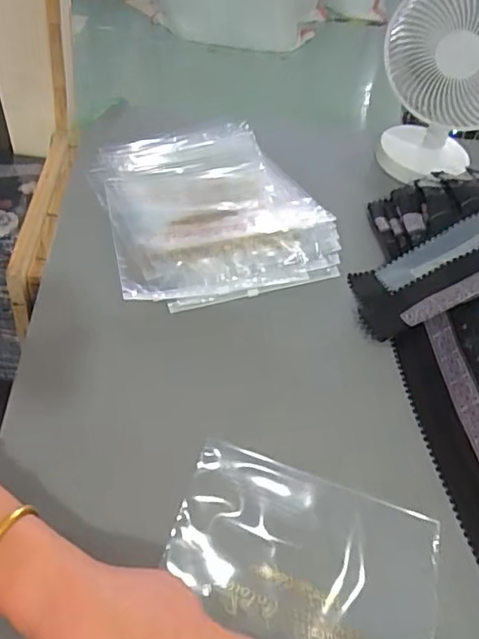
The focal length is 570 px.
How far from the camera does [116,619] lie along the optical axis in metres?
0.334

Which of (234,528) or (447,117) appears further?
(447,117)

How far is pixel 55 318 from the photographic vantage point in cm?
55.6

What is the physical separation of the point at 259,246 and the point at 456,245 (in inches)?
8.24

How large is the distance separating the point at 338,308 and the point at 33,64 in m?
0.480

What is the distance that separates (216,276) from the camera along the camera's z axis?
1.971ft

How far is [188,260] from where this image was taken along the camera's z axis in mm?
613

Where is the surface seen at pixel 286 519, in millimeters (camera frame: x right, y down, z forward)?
(36, 159, 468)

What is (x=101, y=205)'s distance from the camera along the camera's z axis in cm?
64.9

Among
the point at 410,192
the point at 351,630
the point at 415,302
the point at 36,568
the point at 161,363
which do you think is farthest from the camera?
the point at 410,192

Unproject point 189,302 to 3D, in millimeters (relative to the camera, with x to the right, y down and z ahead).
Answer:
(-52, -19, 581)

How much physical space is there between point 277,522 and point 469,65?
0.561m

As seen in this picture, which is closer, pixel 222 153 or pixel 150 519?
pixel 150 519

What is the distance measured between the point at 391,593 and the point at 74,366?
1.038ft

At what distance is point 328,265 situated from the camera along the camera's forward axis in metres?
0.640

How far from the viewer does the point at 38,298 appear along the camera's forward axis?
571mm

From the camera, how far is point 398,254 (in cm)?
66.0

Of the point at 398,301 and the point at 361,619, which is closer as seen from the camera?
the point at 361,619

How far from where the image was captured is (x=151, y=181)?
699 mm

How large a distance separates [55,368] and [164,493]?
5.95 inches

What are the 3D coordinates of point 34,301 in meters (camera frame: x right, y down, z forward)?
(-0.211, -0.019, 0.575)

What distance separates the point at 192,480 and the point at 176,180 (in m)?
0.382

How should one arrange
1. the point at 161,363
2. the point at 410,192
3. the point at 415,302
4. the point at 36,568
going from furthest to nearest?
the point at 410,192 > the point at 415,302 > the point at 161,363 > the point at 36,568
